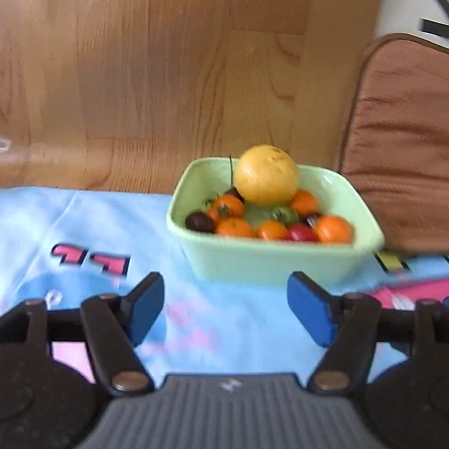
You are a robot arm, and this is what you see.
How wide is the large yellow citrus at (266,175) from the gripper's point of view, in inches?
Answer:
Around 2.6 in
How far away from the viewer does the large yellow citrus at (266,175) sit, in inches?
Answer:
Around 13.1 in
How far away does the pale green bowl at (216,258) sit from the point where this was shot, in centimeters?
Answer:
Around 25.3 cm
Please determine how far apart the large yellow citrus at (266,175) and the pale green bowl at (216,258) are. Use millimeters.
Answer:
Around 115 mm
